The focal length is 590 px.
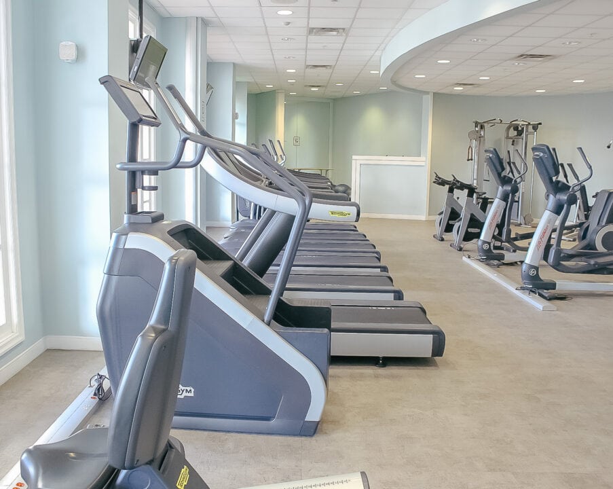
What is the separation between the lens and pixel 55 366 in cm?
313

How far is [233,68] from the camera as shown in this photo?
1026 cm

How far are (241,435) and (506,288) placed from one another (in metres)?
3.86

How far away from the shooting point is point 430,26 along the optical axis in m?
6.68

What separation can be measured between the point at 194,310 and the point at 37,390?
3.67 ft

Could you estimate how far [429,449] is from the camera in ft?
7.73

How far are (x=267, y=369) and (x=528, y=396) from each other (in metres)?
1.43

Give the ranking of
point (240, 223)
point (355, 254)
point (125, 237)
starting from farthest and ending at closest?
point (240, 223) → point (355, 254) → point (125, 237)

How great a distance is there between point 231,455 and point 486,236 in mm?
5277

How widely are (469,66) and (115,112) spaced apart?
6.55 m

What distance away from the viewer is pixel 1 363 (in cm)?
289

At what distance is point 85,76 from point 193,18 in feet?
13.7

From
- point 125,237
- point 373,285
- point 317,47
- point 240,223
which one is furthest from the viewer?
point 317,47

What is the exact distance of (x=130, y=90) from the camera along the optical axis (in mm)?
2309

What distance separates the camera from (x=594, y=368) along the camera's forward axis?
3416mm

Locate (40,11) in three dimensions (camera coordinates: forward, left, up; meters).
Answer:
(3.16, 1.42, 1.25)

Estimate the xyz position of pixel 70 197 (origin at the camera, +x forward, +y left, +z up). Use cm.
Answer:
(328, 131, 26)

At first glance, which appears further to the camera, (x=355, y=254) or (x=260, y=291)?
(x=355, y=254)

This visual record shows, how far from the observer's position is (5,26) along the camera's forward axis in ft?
9.44

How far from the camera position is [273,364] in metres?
2.34

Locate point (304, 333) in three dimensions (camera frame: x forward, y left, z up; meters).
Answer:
(2.38, 0.01, -0.36)

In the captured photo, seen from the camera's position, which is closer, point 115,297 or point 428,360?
point 115,297

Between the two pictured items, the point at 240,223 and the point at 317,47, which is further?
the point at 317,47
